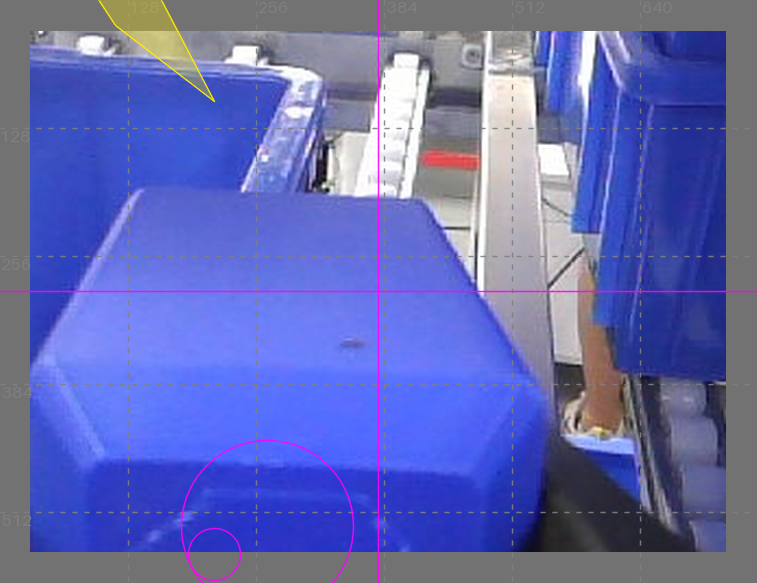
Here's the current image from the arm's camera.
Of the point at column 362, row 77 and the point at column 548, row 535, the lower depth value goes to the point at column 548, row 535.
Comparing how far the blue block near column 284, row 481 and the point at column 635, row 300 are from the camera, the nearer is the blue block near column 284, row 481.
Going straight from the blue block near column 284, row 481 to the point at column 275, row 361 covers 14 mm.
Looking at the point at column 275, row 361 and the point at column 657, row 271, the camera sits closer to the point at column 275, row 361.
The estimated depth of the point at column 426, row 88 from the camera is 944 mm.
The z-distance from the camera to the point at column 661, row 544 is 92 mm.
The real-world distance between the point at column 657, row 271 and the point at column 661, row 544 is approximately 468 mm.
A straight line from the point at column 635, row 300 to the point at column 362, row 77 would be 507 mm long.
